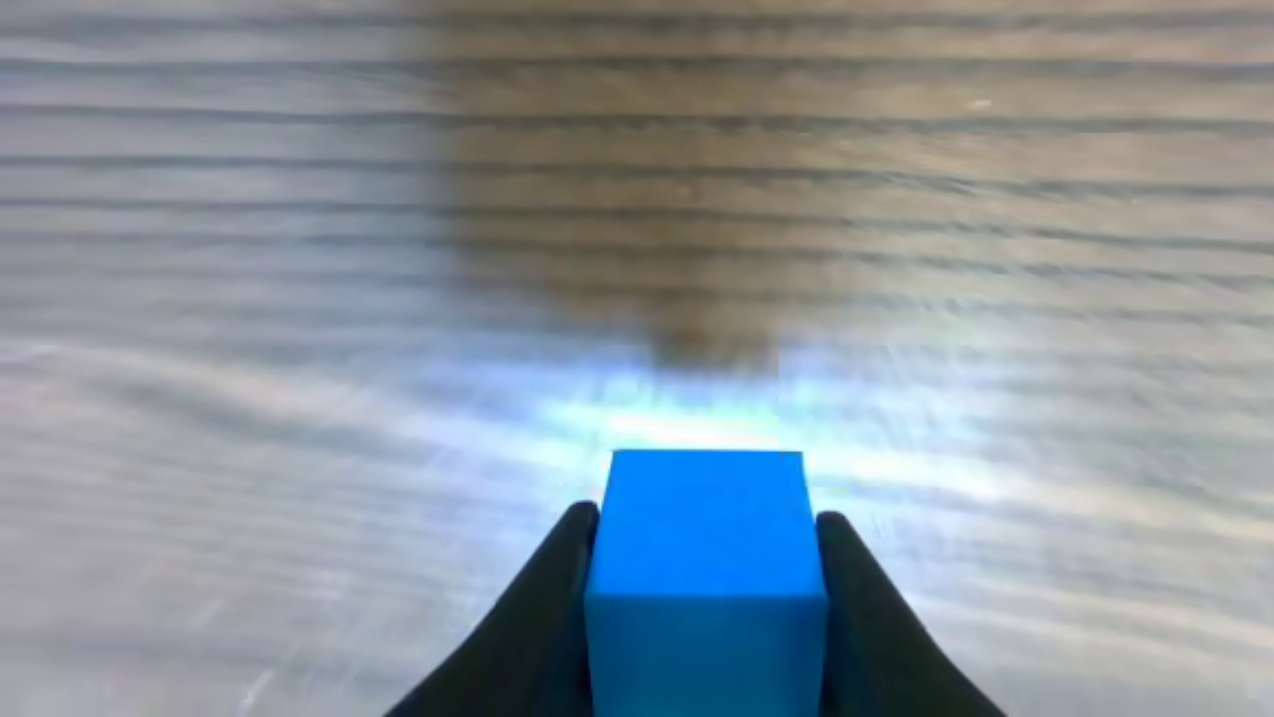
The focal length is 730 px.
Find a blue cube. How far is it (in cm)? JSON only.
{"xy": [704, 591], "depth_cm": 7.7}
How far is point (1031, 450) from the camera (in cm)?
14.5
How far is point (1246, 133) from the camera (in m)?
0.126
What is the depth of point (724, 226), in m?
0.133
